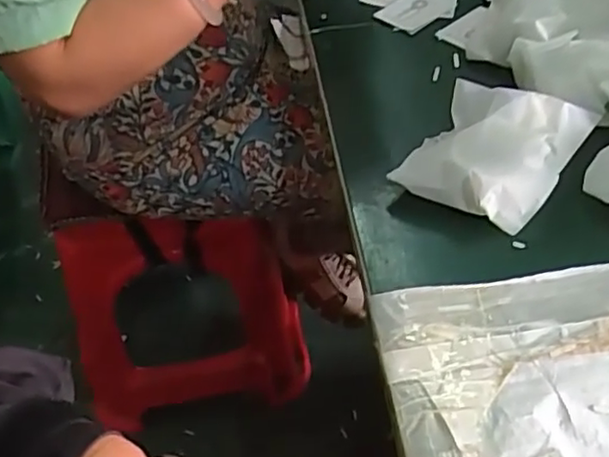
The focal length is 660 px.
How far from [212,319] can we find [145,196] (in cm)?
64.5

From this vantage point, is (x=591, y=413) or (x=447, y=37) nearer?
(x=591, y=413)

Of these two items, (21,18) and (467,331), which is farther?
(21,18)

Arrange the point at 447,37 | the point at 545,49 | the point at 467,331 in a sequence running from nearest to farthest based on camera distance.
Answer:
the point at 467,331 → the point at 545,49 → the point at 447,37

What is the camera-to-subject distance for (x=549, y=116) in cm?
44.2

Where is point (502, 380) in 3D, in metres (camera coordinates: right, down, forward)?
(0.103, 0.079, 0.344)

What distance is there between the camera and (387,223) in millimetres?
432

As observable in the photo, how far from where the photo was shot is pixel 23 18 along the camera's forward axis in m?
0.502

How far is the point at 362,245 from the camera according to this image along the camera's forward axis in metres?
0.418

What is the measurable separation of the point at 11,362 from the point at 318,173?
47.3cm

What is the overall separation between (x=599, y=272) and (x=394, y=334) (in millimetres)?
129

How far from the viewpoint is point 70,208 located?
0.828m

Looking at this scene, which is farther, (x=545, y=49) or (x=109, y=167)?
(x=109, y=167)

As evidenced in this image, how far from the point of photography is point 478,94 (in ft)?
1.598

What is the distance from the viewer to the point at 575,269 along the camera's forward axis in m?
0.391

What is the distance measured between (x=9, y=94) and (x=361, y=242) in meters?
0.908

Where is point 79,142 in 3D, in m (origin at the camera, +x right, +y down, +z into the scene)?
(-0.251, -0.096, 0.725)

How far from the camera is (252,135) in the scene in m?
0.742

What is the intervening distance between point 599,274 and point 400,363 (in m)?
0.133

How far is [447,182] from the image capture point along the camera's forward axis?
41.2 cm

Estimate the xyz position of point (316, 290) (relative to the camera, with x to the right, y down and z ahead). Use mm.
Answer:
(21, 107, 1131)

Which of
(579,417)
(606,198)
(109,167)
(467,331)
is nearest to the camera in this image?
(579,417)

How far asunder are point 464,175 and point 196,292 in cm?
100.3
